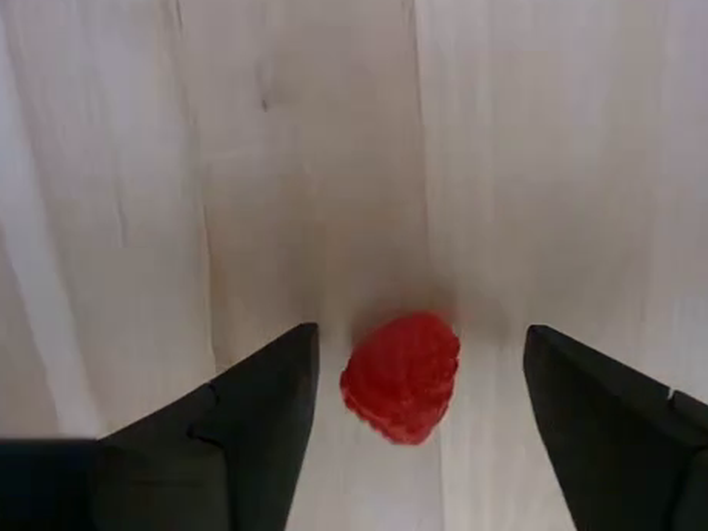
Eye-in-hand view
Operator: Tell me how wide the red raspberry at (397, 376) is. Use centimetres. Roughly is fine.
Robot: Maybe 2cm.
